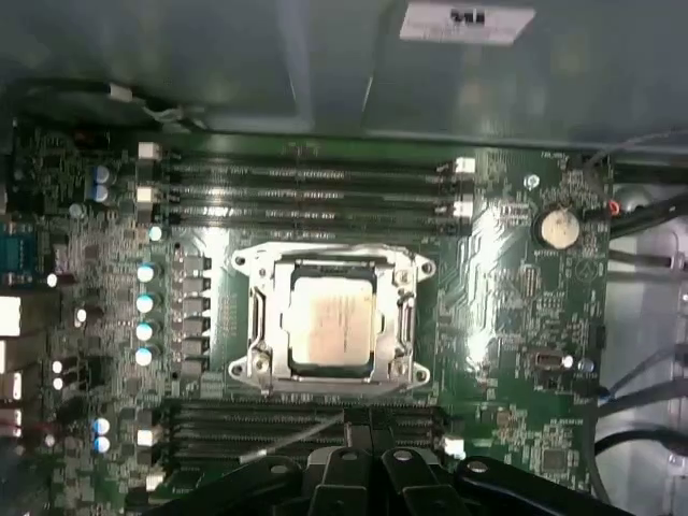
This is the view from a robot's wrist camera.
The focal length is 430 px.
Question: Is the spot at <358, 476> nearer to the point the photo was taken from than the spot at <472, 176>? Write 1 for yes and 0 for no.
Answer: 1

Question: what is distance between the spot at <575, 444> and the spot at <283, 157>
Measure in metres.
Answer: 0.220 meters

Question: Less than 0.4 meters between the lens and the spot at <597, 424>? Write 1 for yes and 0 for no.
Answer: 1

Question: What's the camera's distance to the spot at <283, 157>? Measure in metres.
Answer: 0.218 meters

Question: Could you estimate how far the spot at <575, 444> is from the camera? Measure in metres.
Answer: 0.229 meters

